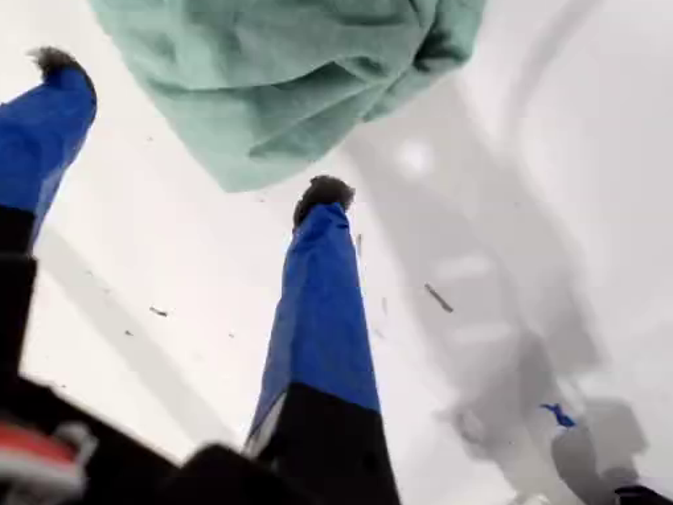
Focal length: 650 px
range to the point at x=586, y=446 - 11.7 inches
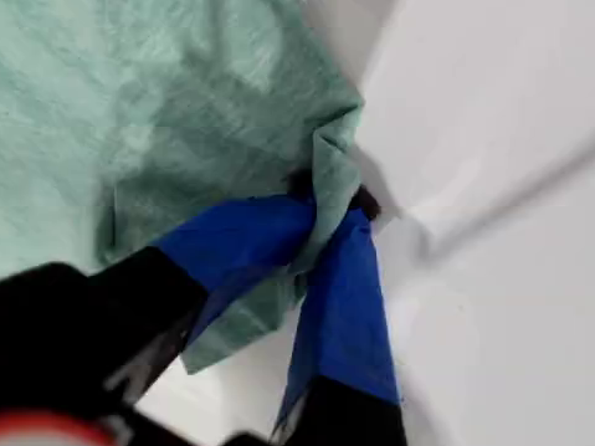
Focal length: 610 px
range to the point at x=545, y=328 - 6.8 inches
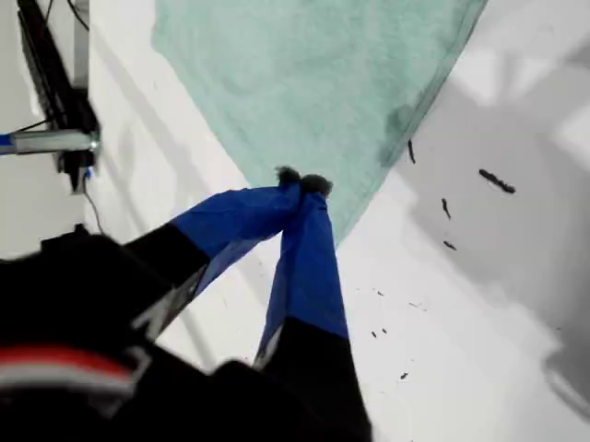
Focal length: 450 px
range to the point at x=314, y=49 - 9.1 inches
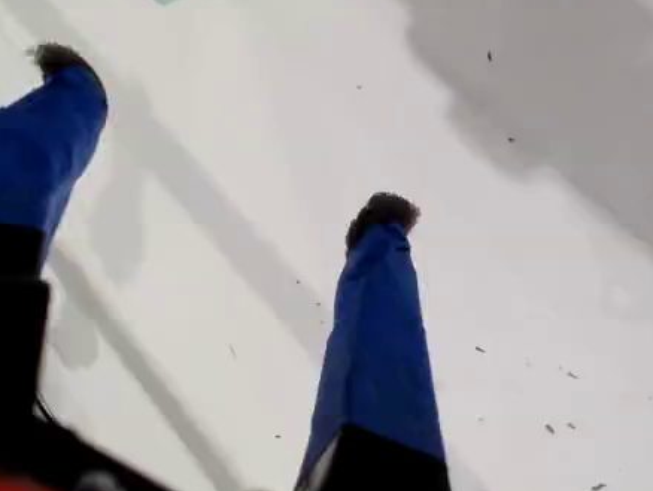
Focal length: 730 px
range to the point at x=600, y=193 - 8.5 inches
